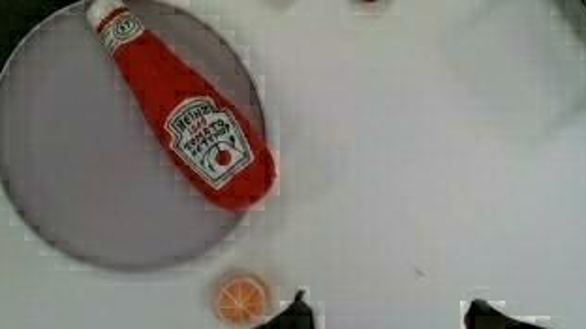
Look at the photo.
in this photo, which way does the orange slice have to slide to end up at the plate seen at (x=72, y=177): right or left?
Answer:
left
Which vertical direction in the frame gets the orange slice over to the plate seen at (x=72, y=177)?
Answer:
up
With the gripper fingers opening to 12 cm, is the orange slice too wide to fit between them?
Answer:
no
